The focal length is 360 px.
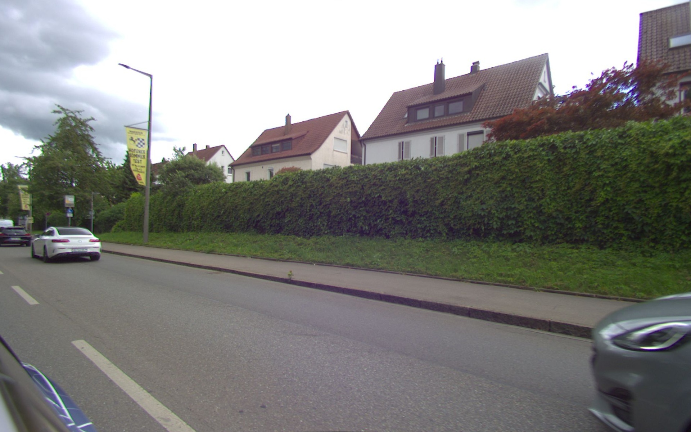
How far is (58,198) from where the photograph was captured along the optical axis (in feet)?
126

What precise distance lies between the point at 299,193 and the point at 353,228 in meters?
3.38

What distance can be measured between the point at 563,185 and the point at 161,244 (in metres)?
21.1

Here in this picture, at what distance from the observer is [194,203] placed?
901 inches

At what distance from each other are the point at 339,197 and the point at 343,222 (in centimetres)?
100

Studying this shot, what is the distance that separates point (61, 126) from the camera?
41532mm

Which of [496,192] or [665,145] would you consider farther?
[496,192]

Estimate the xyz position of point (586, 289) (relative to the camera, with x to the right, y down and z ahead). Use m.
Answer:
(4.98, 1.47, 7.25)

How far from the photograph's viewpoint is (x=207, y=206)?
21646 millimetres

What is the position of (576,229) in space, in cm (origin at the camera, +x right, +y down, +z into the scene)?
(605, 37, 920)

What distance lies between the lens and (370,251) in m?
12.1

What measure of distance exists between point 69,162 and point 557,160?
1853 inches

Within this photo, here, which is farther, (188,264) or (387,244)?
(188,264)

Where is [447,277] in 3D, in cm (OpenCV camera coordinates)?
(275, 155, 922)

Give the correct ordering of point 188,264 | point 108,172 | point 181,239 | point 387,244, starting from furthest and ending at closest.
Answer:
1. point 108,172
2. point 181,239
3. point 188,264
4. point 387,244

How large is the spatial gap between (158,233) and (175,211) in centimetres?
361

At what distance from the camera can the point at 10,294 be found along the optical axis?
7.62 m

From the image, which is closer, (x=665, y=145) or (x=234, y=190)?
(x=665, y=145)

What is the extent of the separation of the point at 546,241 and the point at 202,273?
402 inches

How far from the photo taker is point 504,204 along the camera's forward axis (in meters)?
10.3

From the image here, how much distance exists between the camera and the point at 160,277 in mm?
10466

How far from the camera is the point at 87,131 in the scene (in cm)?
4379

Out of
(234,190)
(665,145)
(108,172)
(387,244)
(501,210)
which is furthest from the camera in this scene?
(108,172)
